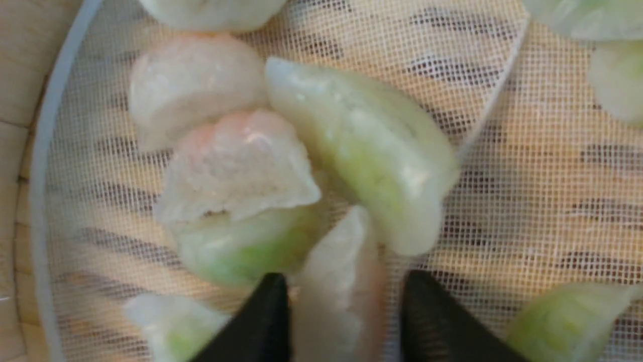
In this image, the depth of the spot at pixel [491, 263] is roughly 11.1 centimetres.
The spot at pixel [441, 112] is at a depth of 11.5 centimetres.
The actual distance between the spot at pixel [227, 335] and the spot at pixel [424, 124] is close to 6.1 centimetres.
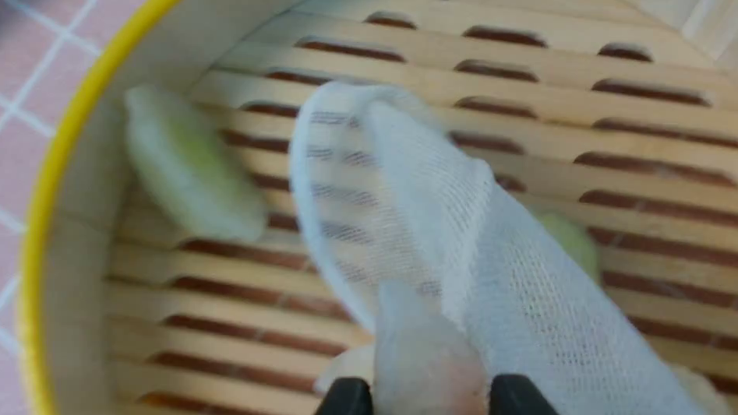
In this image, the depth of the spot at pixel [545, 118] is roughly 23.8 centimetres.
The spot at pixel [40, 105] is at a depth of 30.8 centimetres.
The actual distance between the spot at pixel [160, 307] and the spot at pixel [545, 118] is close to 14.7 centimetres.
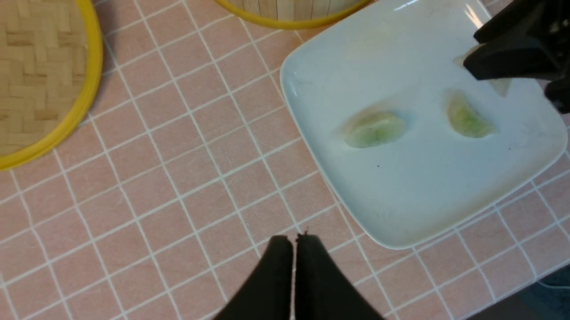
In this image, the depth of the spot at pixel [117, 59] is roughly 43.4 centimetres.
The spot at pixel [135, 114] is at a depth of 42.5 centimetres.
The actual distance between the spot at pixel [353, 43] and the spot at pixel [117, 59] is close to 25.4 centimetres.
